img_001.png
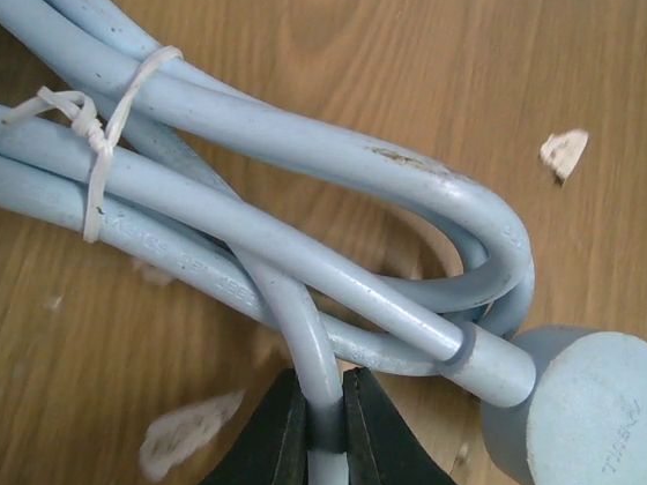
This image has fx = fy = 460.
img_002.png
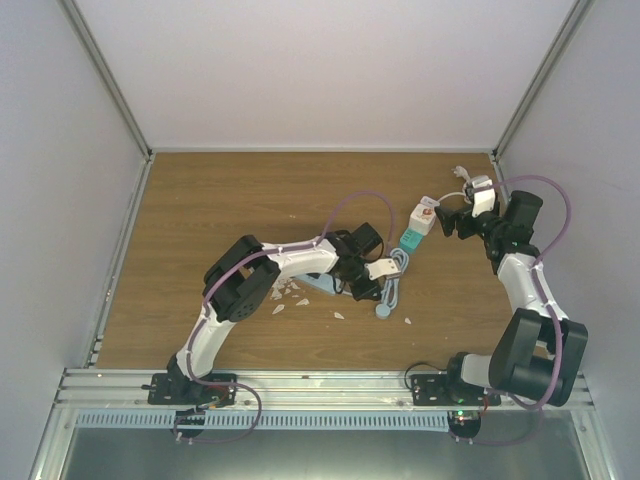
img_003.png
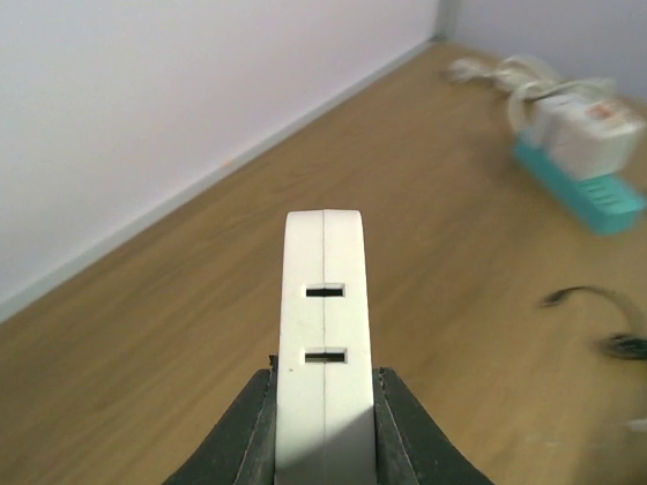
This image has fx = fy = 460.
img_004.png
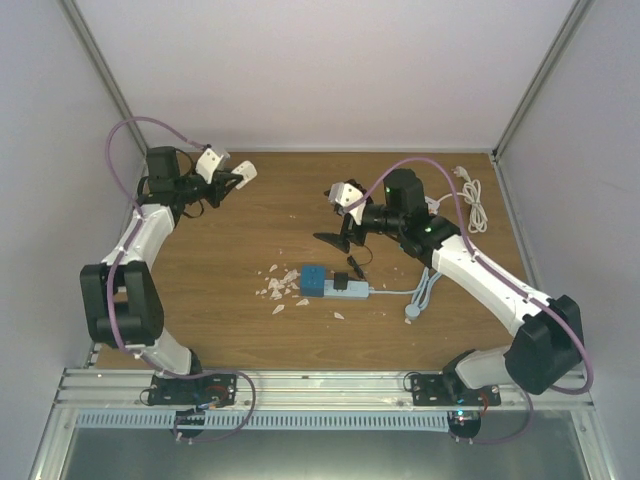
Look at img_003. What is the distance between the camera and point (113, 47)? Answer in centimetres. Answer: 36.6
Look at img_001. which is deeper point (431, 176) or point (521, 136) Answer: point (521, 136)
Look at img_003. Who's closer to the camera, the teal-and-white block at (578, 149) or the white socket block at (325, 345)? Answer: white socket block
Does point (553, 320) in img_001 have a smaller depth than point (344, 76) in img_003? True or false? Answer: True
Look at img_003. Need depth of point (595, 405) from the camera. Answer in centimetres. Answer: 33.9
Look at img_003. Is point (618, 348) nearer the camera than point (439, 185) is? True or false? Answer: True
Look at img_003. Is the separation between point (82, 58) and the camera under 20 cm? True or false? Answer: False
